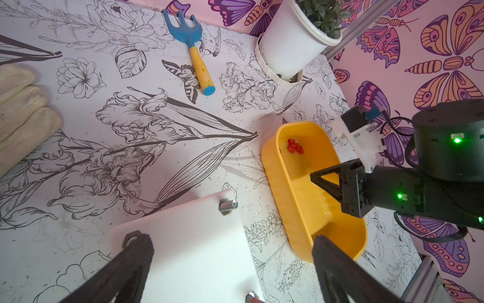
The left/right gap between the gripper fingers and the potted plant measures 14.5 cm to the right.
The horizontal offset in the image from the tool tip to the yellow tray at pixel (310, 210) is 16.5 cm to the right.
The up/down offset of the potted plant from the tool axis, in the tool frame, is 13.5 cm up.
